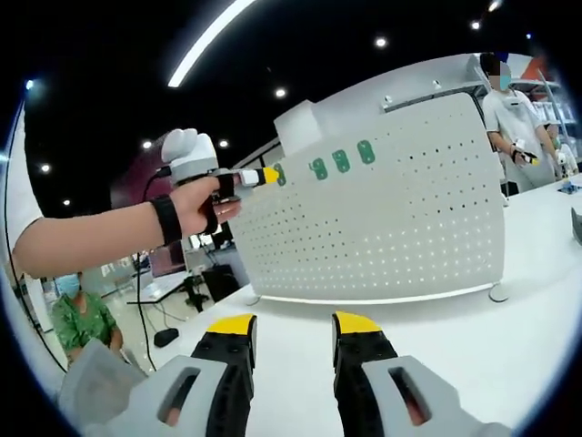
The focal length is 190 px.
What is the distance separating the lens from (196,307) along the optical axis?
0.90 m

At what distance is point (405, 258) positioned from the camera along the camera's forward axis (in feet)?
1.06

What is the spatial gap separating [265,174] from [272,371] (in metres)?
0.34

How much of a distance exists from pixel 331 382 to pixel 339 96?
3237mm

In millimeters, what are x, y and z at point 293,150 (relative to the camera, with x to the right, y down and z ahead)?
(-11, -1166, 2846)

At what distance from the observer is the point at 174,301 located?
9.964 ft

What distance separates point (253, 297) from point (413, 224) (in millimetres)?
566

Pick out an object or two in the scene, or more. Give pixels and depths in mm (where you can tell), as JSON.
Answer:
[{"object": "white table", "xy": [473, 346]}, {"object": "white perforated mounting plate", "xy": [391, 218], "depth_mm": 324}]

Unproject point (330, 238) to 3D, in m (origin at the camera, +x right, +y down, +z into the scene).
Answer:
(0.079, 0.030, 0.411)

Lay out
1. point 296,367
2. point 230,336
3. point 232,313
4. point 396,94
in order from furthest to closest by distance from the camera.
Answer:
point 396,94 → point 232,313 → point 296,367 → point 230,336

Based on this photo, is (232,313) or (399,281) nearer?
(399,281)

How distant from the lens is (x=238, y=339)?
6.9 centimetres

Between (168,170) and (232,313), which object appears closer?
(168,170)

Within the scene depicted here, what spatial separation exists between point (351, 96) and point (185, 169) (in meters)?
3.01

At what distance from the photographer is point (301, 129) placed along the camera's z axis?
2.68 metres

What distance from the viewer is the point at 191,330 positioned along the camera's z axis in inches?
18.73

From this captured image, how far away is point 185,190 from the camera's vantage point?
0.673ft

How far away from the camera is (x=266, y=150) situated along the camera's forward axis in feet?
13.10
